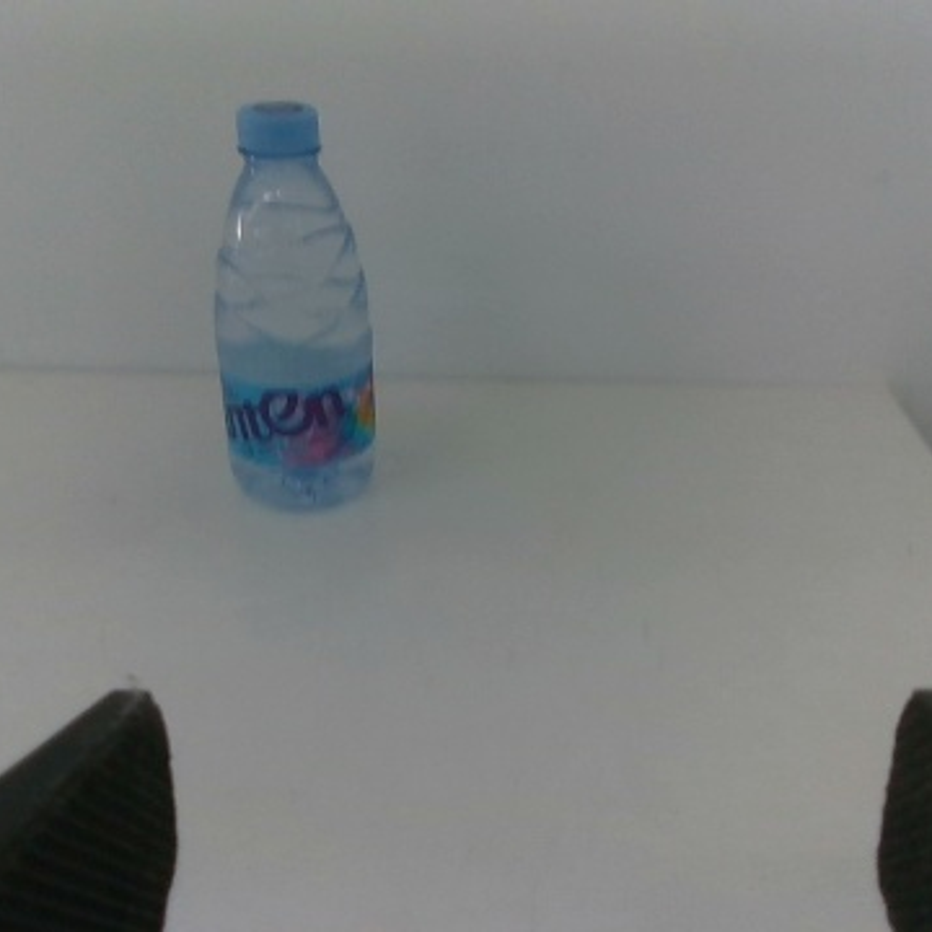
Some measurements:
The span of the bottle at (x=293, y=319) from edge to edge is 63 mm.
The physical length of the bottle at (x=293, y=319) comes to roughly 172 mm.
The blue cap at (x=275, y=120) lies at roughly 462 mm from the camera.
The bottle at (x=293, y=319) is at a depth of 482 mm.
